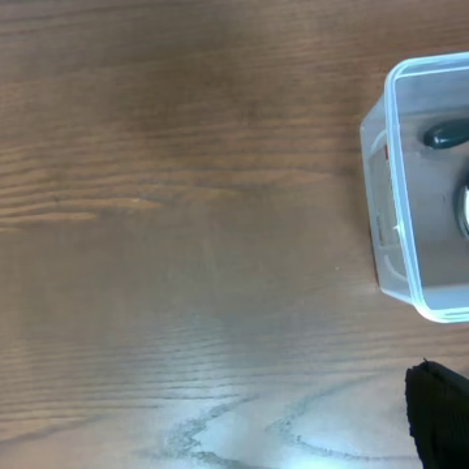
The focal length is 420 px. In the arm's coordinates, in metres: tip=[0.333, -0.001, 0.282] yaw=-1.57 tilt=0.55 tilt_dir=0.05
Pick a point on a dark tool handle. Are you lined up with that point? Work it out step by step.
Dark tool handle: at (450, 134)
Spot straight below the gripper: (210, 303)
Offset right in the picture ≈ 0.210 m
Offset up in the picture ≈ 0.152 m
Picture right, in the arm's axes = (cos(yaw), sin(yaw)) = (cos(-1.57), sin(-1.57)) = (0.001, -1.000)
Picture up, in the arm's axes = (-sin(yaw), cos(yaw)) = (1.000, 0.001)
Move = offset right * picture right + offset up * picture up = 0.210 * (0.001, -1.000) + 0.152 * (1.000, 0.001) = (0.152, -0.210) m
New position = tip + move = (0.333, -0.001) + (0.152, -0.210) = (0.485, -0.211) m
Length of the move = sqrt(0.152^2 + (-0.210)^2) = 0.259 m
Lined up (within 0.02 m)? 0.259 >= 0.02, so no
